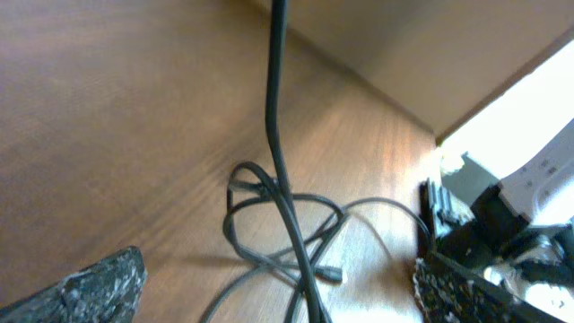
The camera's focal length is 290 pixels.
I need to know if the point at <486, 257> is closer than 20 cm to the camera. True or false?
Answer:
false
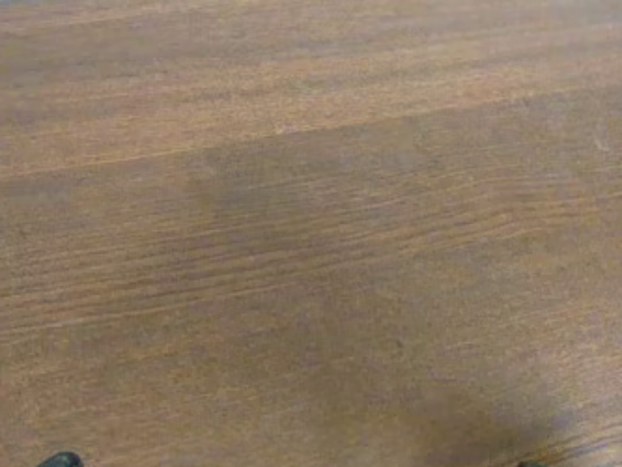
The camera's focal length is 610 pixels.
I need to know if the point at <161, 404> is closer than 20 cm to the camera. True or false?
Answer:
false
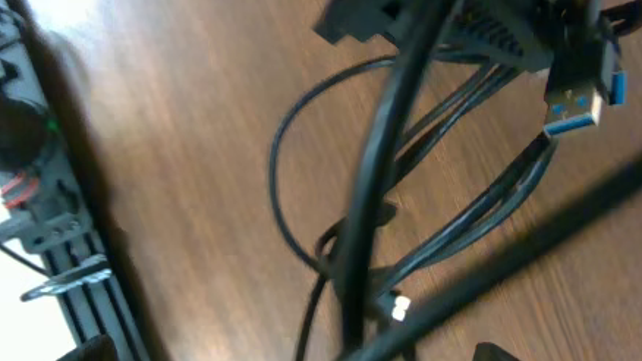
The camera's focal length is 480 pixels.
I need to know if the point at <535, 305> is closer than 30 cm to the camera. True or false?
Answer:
false
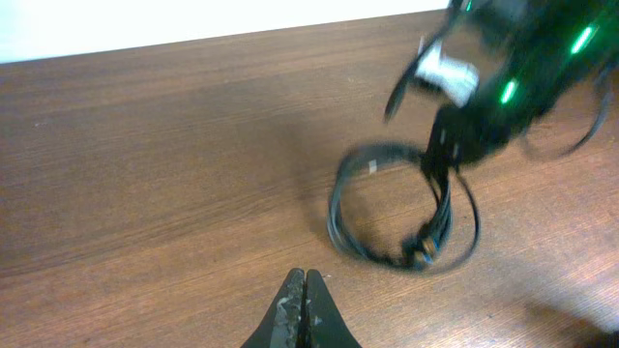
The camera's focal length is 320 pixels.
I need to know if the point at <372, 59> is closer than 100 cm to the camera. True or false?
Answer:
true
